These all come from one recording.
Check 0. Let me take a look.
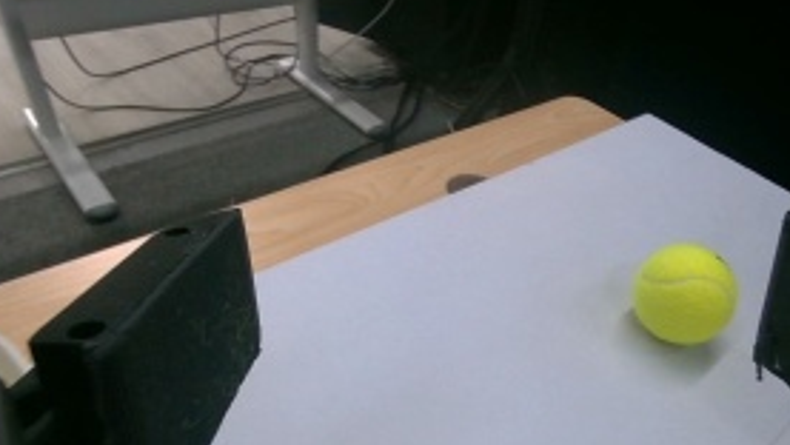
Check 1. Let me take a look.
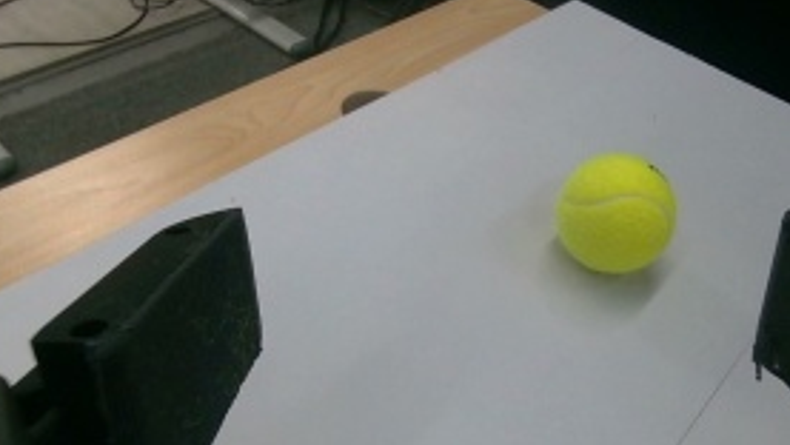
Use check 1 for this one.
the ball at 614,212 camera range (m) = 0.321
